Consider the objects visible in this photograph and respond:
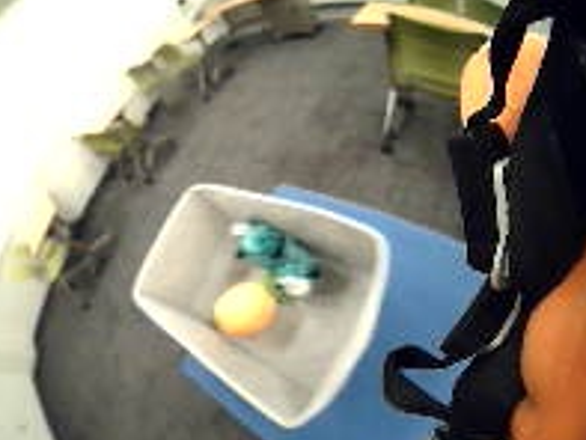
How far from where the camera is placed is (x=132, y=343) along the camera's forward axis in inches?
45.41

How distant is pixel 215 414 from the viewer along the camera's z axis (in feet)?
2.928

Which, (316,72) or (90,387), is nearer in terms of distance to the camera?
(90,387)

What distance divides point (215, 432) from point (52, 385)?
1938 mm

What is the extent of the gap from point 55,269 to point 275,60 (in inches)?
127.17

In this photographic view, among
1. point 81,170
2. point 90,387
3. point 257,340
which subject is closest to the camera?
point 257,340

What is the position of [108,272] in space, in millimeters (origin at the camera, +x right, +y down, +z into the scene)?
(-1533, 435, 1496)

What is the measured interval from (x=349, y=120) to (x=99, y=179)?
2.700 m

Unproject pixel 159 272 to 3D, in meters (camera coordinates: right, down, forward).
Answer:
(-0.220, 0.087, 0.335)

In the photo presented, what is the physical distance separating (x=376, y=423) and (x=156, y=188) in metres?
2.150

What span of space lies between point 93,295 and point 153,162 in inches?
56.66

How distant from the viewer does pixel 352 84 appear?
74.38 inches

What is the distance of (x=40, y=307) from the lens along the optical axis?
4.689 ft

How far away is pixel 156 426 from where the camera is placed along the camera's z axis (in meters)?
0.859

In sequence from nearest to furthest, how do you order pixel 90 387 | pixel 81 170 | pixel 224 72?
pixel 90 387 < pixel 81 170 < pixel 224 72

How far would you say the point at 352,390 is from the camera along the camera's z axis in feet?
1.085

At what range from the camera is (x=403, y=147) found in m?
1.464

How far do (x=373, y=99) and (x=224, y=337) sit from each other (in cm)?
194.4

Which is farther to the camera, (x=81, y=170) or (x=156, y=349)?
(x=81, y=170)

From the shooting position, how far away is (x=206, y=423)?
34.21 inches

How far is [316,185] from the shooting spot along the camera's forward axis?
4.776ft

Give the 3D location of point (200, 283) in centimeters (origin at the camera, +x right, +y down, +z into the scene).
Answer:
(-17.2, 12.4, 40.9)
